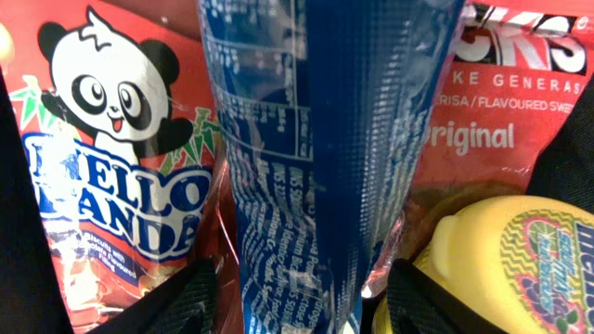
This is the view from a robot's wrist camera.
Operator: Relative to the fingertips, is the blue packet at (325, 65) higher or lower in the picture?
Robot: Higher
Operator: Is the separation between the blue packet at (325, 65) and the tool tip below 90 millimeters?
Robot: Yes
